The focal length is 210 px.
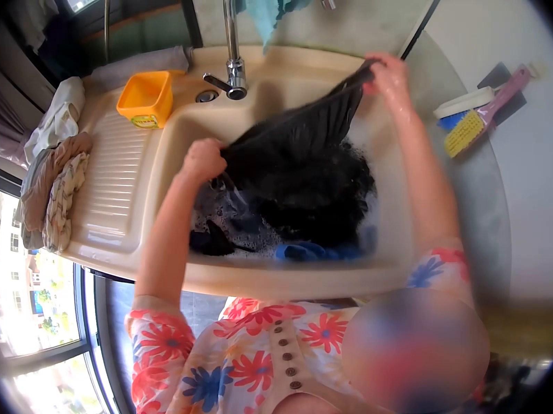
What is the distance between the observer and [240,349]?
8.22 inches

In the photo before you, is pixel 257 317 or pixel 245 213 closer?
pixel 257 317

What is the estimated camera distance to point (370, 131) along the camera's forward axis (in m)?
0.570

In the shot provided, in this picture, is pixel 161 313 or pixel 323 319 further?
pixel 323 319

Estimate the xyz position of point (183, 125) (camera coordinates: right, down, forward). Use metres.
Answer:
(-0.223, -0.195, 0.447)

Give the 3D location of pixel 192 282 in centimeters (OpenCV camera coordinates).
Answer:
(-16.7, 15.4, 38.6)

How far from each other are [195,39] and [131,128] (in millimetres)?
311

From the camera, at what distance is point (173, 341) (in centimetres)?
19.0

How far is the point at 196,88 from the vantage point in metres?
0.492

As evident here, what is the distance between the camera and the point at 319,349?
0.204m

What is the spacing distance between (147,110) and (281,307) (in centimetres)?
47.1

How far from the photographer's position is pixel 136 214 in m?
0.390

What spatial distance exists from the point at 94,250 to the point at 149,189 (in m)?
0.206

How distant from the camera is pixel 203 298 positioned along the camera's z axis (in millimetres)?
1114

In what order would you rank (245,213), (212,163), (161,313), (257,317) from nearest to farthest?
1. (161,313)
2. (257,317)
3. (212,163)
4. (245,213)

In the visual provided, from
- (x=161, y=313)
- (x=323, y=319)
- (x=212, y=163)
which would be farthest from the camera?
(x=212, y=163)

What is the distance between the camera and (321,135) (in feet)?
1.352

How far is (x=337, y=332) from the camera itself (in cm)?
21.7

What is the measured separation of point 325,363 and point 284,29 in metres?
0.662

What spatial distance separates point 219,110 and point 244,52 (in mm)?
205

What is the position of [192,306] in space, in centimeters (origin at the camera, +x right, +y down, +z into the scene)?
(-49.0, 59.1, 109.1)

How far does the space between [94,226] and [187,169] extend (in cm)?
33.9
